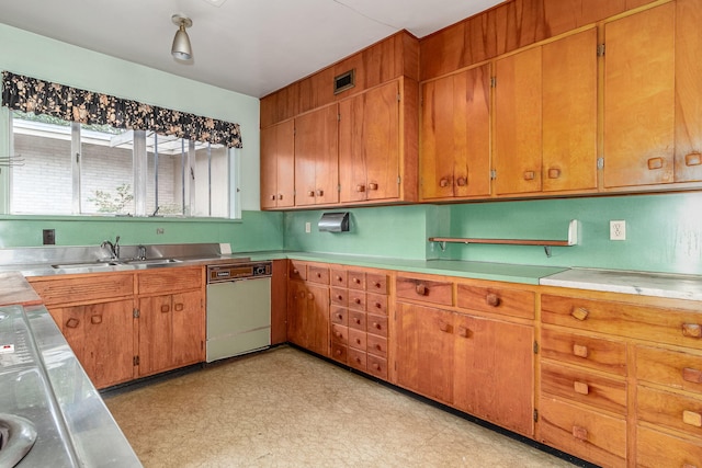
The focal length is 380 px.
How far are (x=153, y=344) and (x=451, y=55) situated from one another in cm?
308

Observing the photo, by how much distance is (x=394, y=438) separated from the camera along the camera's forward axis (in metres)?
2.18

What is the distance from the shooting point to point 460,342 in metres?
2.37

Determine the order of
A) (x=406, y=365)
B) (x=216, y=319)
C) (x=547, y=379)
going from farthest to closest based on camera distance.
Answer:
1. (x=216, y=319)
2. (x=406, y=365)
3. (x=547, y=379)

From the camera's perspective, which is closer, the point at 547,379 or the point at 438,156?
the point at 547,379

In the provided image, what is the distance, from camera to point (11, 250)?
275 centimetres

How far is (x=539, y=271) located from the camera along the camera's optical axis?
2.30 metres

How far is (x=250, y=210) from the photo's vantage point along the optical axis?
4.20 m

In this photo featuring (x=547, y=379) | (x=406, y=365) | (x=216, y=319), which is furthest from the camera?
(x=216, y=319)

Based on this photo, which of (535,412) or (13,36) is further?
(13,36)

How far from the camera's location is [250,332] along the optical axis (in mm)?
3461

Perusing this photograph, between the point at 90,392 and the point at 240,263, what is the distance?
273 cm

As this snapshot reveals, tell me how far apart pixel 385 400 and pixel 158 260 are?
2292 mm

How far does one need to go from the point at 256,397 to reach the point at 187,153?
2.46 metres

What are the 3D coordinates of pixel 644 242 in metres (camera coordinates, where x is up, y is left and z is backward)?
(-0.05, -1.70, -2.19)

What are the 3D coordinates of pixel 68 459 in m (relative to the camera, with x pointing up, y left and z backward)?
(-0.31, 0.38, -0.51)

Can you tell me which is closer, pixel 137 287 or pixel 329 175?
pixel 137 287

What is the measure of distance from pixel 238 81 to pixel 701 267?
3.84 meters

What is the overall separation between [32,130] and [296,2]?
229 centimetres

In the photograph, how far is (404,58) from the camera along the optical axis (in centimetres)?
278

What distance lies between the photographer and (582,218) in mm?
2406

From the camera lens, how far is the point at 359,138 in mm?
3129

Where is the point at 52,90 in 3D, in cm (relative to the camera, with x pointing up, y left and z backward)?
(110, 228, -288)
